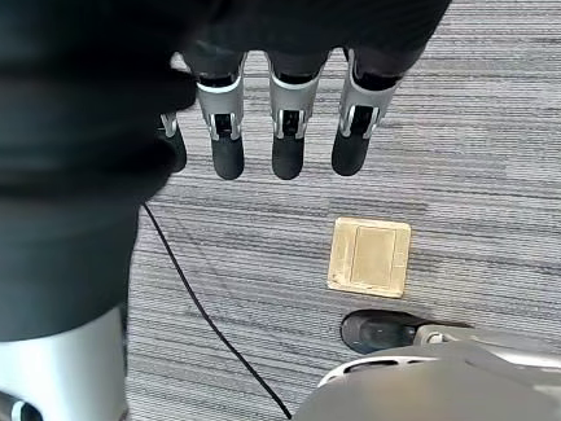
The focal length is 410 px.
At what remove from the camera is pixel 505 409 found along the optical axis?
0.317 ft

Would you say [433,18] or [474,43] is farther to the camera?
[474,43]

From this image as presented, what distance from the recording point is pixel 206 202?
678mm

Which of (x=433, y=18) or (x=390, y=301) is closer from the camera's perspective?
(x=433, y=18)

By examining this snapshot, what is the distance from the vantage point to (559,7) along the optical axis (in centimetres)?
64.3

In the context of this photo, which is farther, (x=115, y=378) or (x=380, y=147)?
(x=380, y=147)

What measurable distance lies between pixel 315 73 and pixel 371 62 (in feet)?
0.096

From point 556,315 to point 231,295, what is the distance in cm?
46.1

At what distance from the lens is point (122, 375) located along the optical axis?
0.253 feet

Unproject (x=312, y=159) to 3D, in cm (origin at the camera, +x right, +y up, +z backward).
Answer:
(5.0, 7.7, -65.7)

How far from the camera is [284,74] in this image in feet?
0.449

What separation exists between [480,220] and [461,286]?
0.097 metres

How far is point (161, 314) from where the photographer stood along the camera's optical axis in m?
0.657

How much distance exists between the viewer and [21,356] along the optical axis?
2.37 inches

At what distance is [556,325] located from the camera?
22.13 inches

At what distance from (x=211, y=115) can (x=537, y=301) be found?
1.905ft

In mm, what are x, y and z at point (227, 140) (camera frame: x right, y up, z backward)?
(-23, 29, -179)

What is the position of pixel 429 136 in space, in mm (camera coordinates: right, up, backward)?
(217, 105, -633)

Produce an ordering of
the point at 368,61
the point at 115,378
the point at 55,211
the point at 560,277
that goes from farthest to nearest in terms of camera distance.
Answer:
the point at 560,277
the point at 368,61
the point at 115,378
the point at 55,211

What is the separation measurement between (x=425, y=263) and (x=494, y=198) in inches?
5.11

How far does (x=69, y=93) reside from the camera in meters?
0.046

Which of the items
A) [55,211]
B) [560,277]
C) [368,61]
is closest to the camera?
[55,211]

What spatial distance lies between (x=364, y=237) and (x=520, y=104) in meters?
0.283
